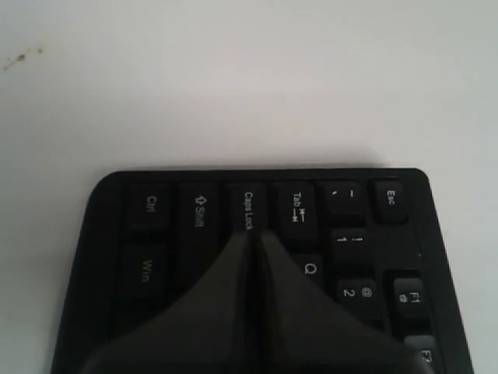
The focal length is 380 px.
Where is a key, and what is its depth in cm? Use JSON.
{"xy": [198, 230], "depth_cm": 14.5}
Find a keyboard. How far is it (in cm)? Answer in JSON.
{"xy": [359, 229], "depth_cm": 14.8}
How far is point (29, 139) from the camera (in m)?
0.17
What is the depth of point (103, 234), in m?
0.15
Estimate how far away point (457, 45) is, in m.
0.22
